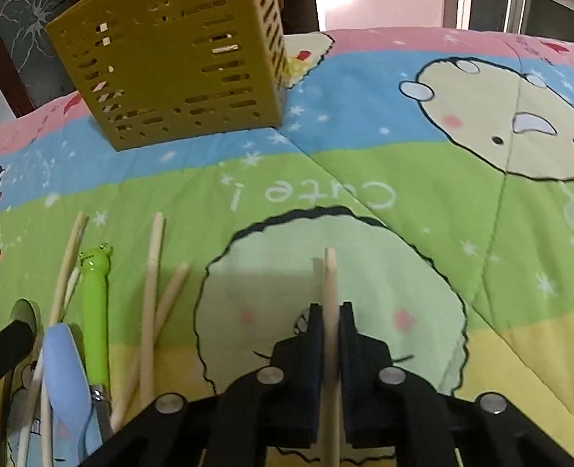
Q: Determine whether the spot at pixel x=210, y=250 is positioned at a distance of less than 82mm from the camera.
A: no
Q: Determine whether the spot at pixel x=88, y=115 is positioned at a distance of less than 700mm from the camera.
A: yes
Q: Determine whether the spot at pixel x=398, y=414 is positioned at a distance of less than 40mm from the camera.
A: no
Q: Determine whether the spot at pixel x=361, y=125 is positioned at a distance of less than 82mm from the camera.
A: no
